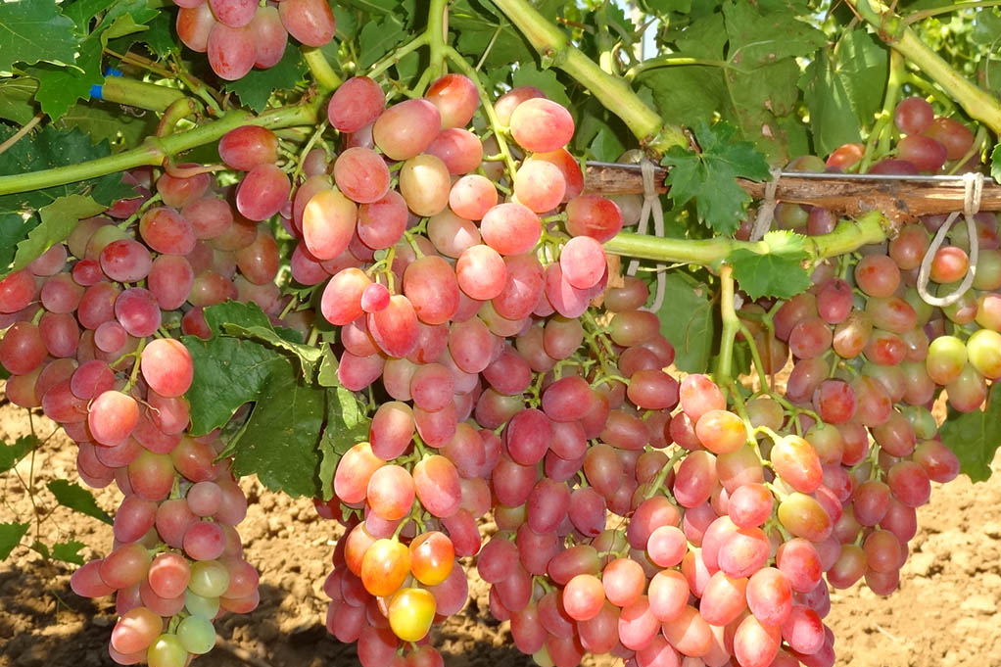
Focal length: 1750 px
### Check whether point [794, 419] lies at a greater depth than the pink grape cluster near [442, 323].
Yes

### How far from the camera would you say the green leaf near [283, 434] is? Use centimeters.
The green leaf near [283, 434] sits about 78.7 centimeters away.

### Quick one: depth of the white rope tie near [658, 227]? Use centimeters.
About 79.3 centimeters.

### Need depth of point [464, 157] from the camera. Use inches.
It's about 27.2 inches away.

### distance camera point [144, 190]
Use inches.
Its depth is about 31.4 inches.

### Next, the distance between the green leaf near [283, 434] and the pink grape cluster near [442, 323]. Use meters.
About 0.128 meters, straight-line.

